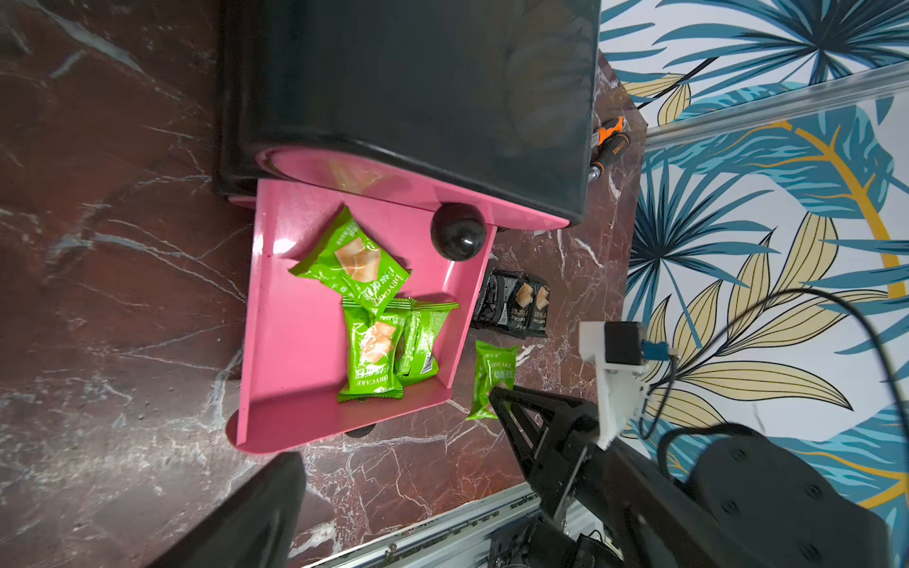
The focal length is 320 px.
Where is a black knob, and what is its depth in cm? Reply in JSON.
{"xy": [458, 236], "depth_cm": 16.6}
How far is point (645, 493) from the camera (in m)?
0.078
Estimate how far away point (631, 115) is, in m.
0.688
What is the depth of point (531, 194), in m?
0.161
